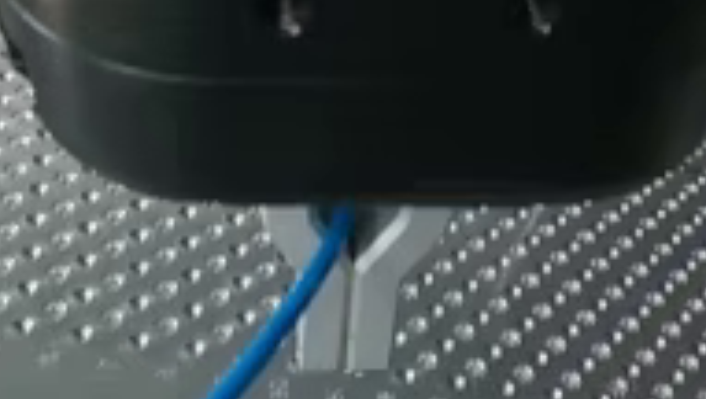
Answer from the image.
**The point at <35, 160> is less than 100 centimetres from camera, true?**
yes

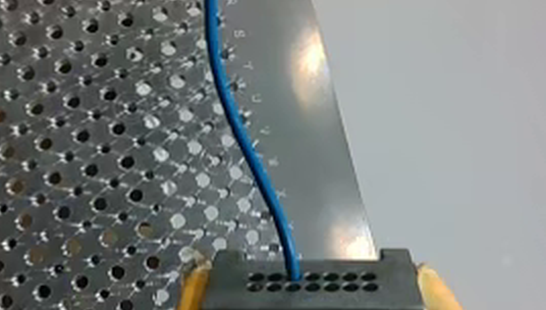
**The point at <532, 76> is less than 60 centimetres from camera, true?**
yes

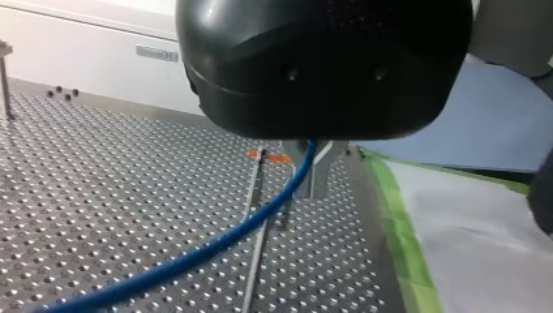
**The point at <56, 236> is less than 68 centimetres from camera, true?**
yes

